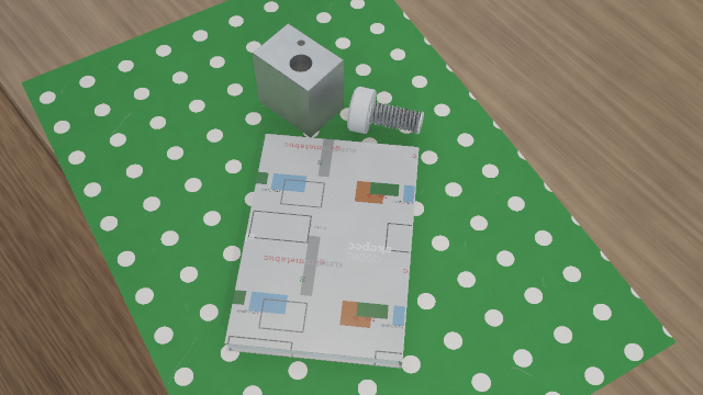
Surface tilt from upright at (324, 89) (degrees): 0
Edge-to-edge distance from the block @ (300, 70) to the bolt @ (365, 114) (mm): 11
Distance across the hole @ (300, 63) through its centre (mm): 19
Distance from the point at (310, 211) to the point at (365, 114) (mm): 94
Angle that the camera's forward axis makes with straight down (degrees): 32
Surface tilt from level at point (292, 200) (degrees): 0
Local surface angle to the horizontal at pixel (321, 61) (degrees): 0
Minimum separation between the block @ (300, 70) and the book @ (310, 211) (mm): 10
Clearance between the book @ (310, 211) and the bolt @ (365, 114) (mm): 10
